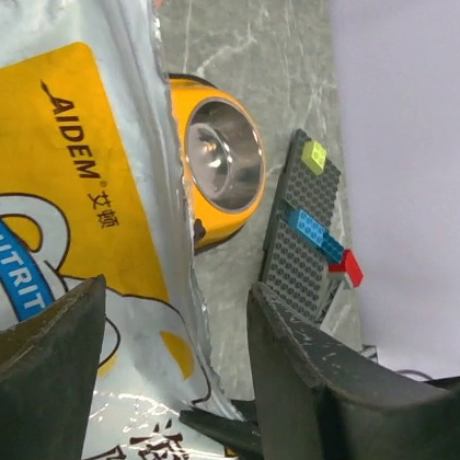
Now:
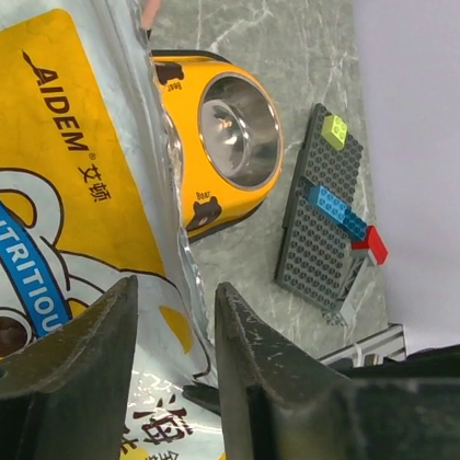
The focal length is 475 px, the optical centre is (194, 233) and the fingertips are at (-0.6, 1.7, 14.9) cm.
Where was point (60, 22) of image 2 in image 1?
[81, 55]
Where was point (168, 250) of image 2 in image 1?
[174, 277]
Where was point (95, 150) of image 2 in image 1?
[107, 178]
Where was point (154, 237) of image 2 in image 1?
[160, 264]
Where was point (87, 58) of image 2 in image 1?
[104, 90]
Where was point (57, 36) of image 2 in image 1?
[76, 68]
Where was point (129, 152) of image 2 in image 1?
[140, 181]
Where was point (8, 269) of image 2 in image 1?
[9, 293]
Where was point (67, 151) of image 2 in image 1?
[78, 178]
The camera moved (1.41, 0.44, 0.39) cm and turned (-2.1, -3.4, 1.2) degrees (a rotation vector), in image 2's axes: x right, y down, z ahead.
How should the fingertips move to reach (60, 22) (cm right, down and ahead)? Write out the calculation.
Match in image 1: (81, 55)
Lens distortion: small
With the camera's turn undone = (81, 55) rotated by (2.1, 3.4, -1.2) degrees = (105, 39)
Parallax in x = 105 - 60 = 45 px
Pixels from centre = 105 - 194 = -89 px
Depth = (focal length * move right - pixels from centre * move ahead) / parallax = (475 * 1.41 - (-89) * 0.39) / 45 = (669.75 - (-34.71)) / 45 = 704.46 / 45 = 15.7 cm
Right of the camera = (x - centre x) * depth / focal length = (60 - 194) * 15.7 / 475 = -4.4 cm
Down from the camera = (y - centre y) * depth / focal length = (22 - 233) * 15.7 / 475 = -7.0 cm
Offset = (right, down, depth) - fingertips = (-4.4, -7.0, 15.7) - (-0.6, 1.7, 14.9) = (-3.8, -8.7, 0.8) cm
Between the fingers? no
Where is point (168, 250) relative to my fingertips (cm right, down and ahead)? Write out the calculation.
Match in image 1: (174, 277)
Lens distortion: small
With the camera's turn undone = (174, 277) rotated by (2.1, 3.4, -1.2) degrees = (203, 260)
Parallax in x = 203 - 168 = 35 px
Pixels from centre = 203 - 194 = 9 px
Depth = (focal length * move right - pixels from centre * move ahead) / parallax = (475 * 1.41 - 9 * 0.39) / 35 = (669.75 - 3.51) / 35 = 666.24 / 35 = 19.0 cm
Right of the camera = (x - centre x) * depth / focal length = (168 - 194) * 19.0 / 475 = -1.0 cm
Down from the camera = (y - centre y) * depth / focal length = (250 - 233) * 19.0 / 475 = 0.7 cm
Offset = (right, down, depth) - fingertips = (-1.0, 0.7, 19.0) - (-0.6, 1.7, 14.9) = (-0.4, -1.0, 4.1) cm
Between the fingers? no
